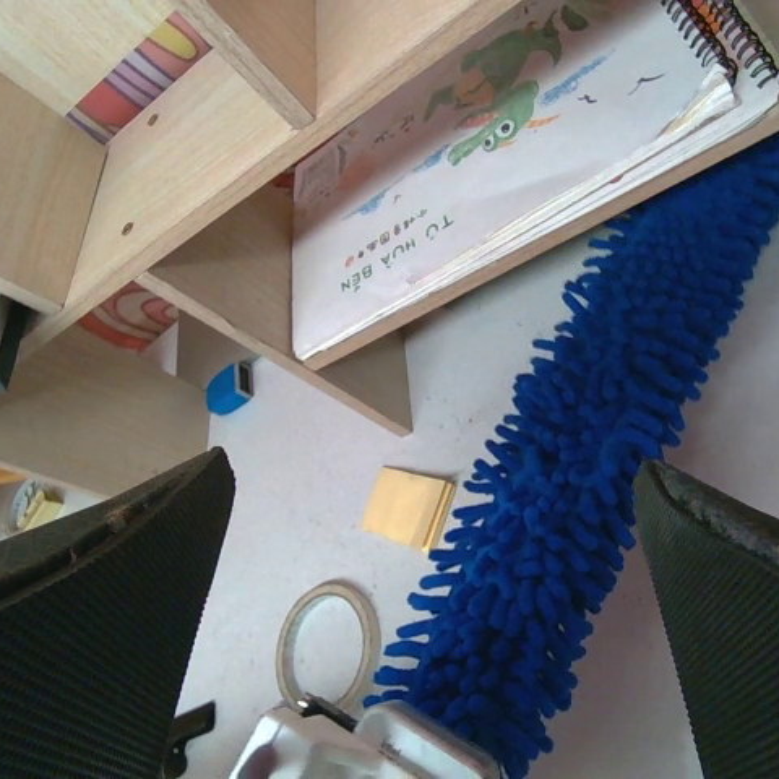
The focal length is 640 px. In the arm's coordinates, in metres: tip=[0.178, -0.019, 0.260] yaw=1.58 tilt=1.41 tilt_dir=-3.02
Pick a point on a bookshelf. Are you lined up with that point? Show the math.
Bookshelf: pixel (169, 206)
Going straight down, the gripper lands at: (706, 628)
Error right in the image ≈ -0.169 m
Error up in the image ≈ 0.182 m
Image right, in the arm's axes = (cos(yaw), sin(yaw)) = (cos(1.58), sin(1.58)) = (-0.009, 1.000)
Image up, in the arm's axes = (-sin(yaw), cos(yaw)) = (-1.000, -0.009)
Move = error right × image right + error up × image up = -0.169 × (-0.009, 1.000) + 0.182 × (-1.000, -0.009) = (-0.180, -0.171) m
Target = tip + move = (0.178, -0.019) + (-0.180, -0.171) = (-0.002, -0.190) m
Length of the move = √((-0.180)² + (-0.171)²) = 0.248 m
Lined up (within 0.02 m)? 0.248 ≥ 0.02, so no
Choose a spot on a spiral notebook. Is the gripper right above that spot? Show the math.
Spiral notebook: pixel (576, 98)
Going straight down, the gripper lands at: (706, 628)
Error right in the image ≈ 0.012 m (as if seen from straight overhead; perspective puts the point's pixel left of the landing spot)
Error up in the image ≈ 0.253 m
Image right, in the arm's axes = (cos(yaw), sin(yaw)) = (cos(1.58), sin(1.58)) = (-0.009, 1.000)
Image up, in the arm's axes = (-sin(yaw), cos(yaw)) = (-1.000, -0.009)
Move = error right × image right + error up × image up = 0.012 × (-0.009, 1.000) + 0.253 × (-1.000, -0.009) = (-0.253, 0.010) m
Target = tip + move = (0.178, -0.019) + (-0.253, 0.010) = (-0.075, -0.009) m
Length of the move = √((-0.253)² + 0.010²) = 0.253 m
Lined up (within 0.02 m)? 0.253 ≥ 0.02, so no
